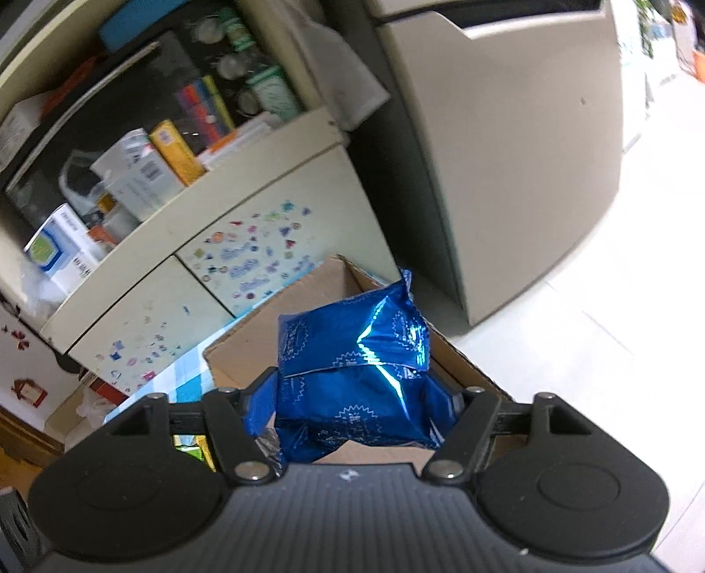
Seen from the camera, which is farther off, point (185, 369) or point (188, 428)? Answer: Farther: point (185, 369)
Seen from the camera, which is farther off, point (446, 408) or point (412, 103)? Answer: Farther: point (412, 103)
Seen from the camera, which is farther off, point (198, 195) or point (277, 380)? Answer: Farther: point (198, 195)
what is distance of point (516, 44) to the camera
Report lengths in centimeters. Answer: 28.7 centimetres.
